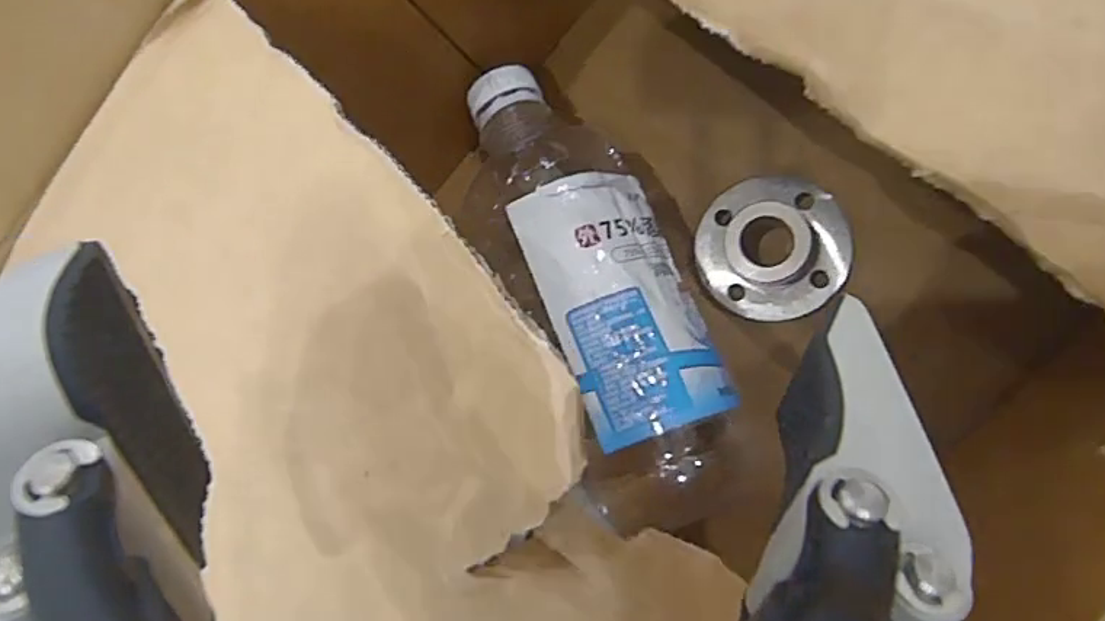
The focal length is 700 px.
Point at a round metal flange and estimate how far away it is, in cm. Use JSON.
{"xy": [775, 246], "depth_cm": 27.4}
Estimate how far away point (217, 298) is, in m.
0.174
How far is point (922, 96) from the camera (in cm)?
14.6
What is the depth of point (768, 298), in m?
0.268
